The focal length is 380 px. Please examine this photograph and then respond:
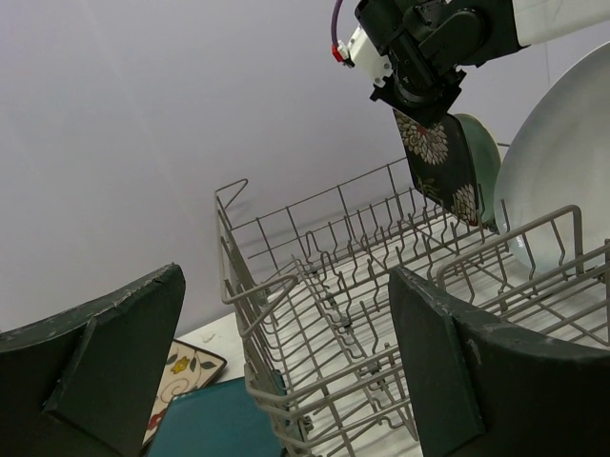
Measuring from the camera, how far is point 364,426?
0.42 m

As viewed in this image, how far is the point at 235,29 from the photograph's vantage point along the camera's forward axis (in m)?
0.62

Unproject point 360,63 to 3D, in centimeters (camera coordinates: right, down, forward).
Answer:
(7.9, -21.4, 47.1)

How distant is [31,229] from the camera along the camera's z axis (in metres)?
0.63

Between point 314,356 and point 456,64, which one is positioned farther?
point 314,356

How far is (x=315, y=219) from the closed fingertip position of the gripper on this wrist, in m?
0.60

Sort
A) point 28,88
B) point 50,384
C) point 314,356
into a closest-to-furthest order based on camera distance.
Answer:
point 50,384, point 314,356, point 28,88

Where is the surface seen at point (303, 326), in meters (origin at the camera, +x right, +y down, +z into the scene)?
(0.009, 0.149, 0.592)

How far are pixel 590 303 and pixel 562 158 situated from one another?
0.18 metres

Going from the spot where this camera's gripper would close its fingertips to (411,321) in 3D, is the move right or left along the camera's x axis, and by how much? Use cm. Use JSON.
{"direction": "right", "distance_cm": 4.1}

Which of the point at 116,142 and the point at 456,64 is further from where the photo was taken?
the point at 116,142

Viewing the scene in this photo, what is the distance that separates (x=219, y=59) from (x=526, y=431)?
0.68 m

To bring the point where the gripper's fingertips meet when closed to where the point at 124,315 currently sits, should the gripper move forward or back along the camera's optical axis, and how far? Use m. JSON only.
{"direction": "back", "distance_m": 0.050}

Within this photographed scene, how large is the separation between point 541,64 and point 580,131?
0.47 metres

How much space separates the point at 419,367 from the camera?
10.8 cm

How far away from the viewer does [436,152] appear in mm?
570

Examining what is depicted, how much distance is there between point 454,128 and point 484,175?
0.14 m

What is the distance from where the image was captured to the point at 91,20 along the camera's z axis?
1.885 feet

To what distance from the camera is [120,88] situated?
60.9 cm

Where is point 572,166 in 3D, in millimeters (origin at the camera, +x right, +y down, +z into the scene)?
(330, -79, 445)

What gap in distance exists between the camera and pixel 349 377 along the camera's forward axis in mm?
463

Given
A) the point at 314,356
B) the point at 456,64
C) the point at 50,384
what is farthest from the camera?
the point at 314,356

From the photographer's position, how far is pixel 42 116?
59.3 centimetres

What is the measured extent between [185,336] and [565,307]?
63.8cm

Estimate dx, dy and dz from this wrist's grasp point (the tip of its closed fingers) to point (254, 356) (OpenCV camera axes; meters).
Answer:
(-0.037, 0.107, 0.220)

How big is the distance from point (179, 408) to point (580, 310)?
20.70 inches
